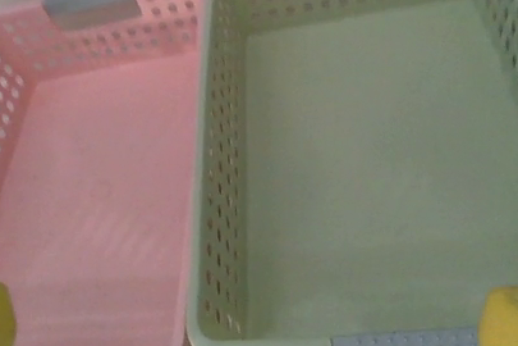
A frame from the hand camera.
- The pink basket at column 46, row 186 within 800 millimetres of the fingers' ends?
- Yes.
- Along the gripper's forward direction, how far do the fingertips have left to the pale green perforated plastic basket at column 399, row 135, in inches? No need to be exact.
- 9 inches.
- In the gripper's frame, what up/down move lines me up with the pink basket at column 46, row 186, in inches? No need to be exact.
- Down by 6 inches.
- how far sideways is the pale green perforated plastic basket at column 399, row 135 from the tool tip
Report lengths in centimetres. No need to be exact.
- Right by 11 centimetres.
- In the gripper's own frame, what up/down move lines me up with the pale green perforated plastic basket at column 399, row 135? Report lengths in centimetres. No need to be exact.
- Down by 9 centimetres.
